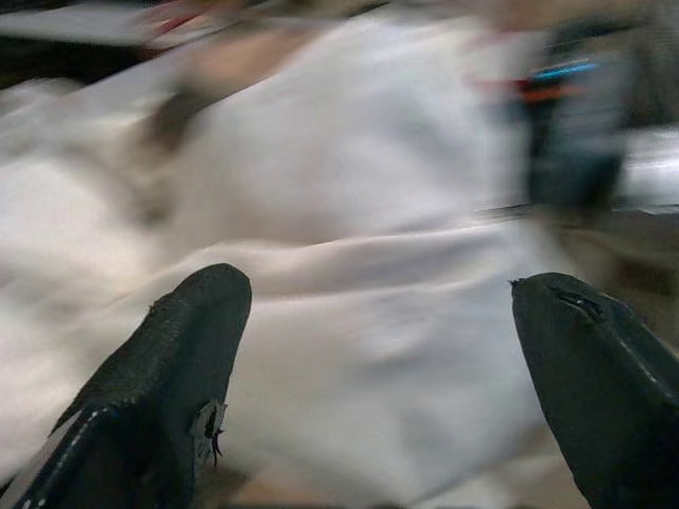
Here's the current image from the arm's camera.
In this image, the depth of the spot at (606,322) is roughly 7.2 centimetres.
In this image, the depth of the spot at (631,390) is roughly 6.4 centimetres.
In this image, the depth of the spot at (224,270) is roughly 9.7 centimetres.
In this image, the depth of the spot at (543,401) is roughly 8.5 centimetres.
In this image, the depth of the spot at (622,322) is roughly 7.2 centimetres.
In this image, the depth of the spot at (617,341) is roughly 6.8 centimetres.
